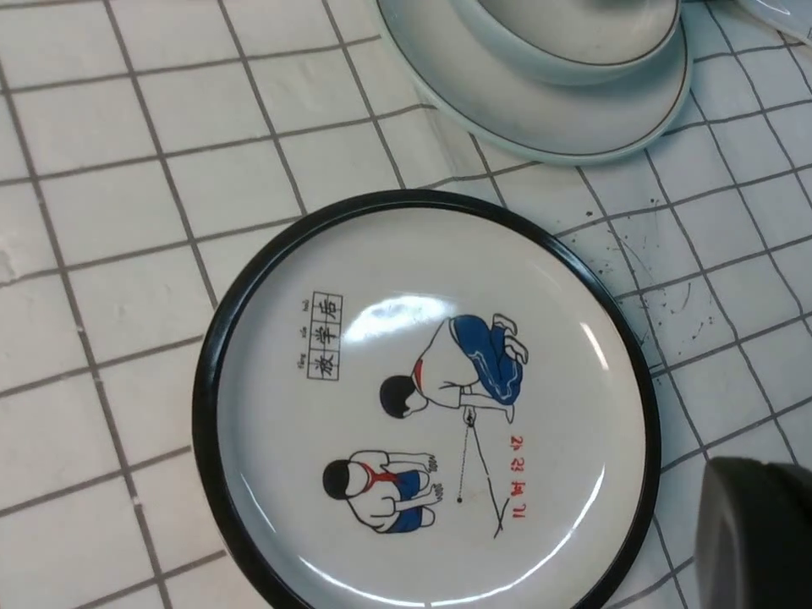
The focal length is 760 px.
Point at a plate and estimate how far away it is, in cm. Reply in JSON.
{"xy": [427, 415], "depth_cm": 31.0}
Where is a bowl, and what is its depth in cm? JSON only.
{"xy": [570, 41], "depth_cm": 39.4}
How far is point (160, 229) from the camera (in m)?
0.305
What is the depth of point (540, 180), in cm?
37.5
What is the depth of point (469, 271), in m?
0.335
